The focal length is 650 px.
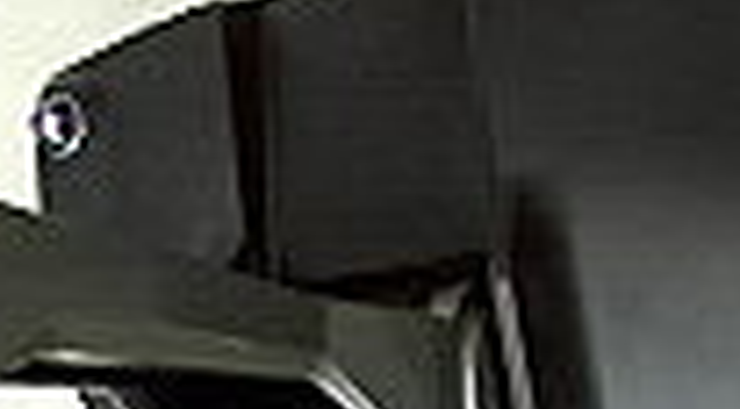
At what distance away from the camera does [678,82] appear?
1.141 ft

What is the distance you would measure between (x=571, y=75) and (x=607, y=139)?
42mm

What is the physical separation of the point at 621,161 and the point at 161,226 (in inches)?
13.49

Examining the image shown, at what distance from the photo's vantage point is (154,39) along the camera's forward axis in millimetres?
527

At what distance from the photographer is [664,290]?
13.43 inches

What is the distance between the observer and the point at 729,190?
1.099 feet

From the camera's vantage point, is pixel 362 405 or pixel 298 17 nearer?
pixel 362 405

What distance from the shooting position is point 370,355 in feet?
0.91

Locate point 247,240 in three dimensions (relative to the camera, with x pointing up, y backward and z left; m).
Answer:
(-0.027, -0.476, 0.089)

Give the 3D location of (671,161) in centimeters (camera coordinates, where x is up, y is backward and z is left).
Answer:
(2.3, -34.6, -16.1)

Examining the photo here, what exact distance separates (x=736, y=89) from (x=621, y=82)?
5.7 cm

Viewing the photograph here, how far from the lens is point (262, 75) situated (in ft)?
1.70

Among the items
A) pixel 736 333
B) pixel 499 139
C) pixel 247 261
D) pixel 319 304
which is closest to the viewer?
pixel 319 304

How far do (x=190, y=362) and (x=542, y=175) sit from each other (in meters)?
0.23

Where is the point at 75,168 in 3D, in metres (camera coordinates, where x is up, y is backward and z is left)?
(0.030, -0.561, 0.251)

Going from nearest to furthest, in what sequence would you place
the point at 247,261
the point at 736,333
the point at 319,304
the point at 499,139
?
1. the point at 319,304
2. the point at 736,333
3. the point at 499,139
4. the point at 247,261

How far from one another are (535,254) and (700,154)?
101mm

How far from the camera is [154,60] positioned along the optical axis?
526 mm

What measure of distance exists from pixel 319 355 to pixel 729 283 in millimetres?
222

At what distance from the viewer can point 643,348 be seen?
342 mm

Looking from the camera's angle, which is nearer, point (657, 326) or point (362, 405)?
point (362, 405)

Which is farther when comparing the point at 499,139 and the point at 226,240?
the point at 226,240

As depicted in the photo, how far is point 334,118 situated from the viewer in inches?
19.21
